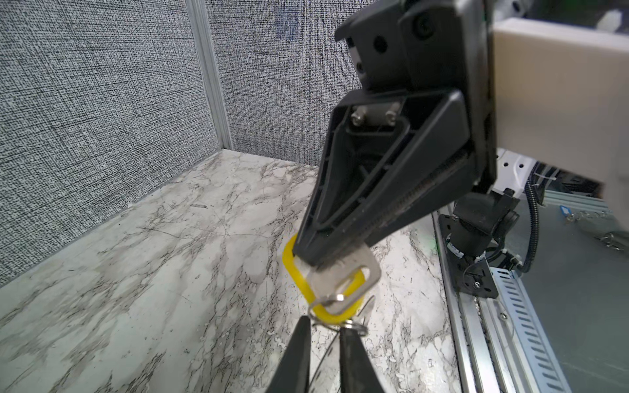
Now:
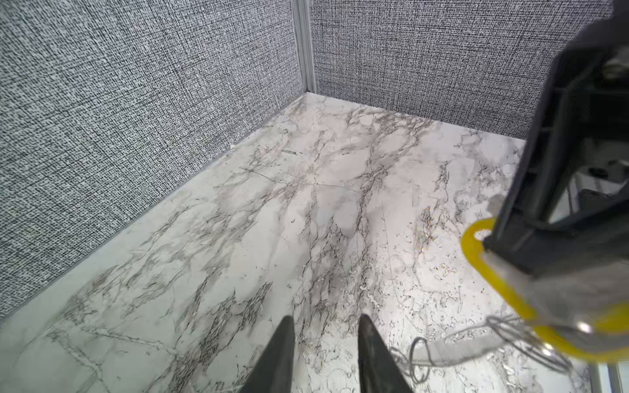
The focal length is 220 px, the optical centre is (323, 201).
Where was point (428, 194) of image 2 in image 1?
hidden
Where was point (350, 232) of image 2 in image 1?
[259, 278]
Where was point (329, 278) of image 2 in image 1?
[235, 331]
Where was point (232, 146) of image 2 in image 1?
[130, 205]
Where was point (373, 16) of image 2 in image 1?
[277, 89]
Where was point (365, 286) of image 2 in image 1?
[272, 330]
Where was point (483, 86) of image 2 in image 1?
hidden
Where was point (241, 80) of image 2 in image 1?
[144, 138]
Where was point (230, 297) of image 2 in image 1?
[103, 385]
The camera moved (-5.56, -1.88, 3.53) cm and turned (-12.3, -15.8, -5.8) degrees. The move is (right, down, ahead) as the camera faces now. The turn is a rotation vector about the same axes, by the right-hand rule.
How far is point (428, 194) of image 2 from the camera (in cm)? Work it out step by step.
Match in image 1: hidden, so can't triangulate
Depth ≈ 43.3 cm
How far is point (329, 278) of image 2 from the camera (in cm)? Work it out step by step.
Match in image 1: (235, 331)
Lens distortion: small, but non-square pixels can throw off triangulation
Depth ≈ 33.8 cm
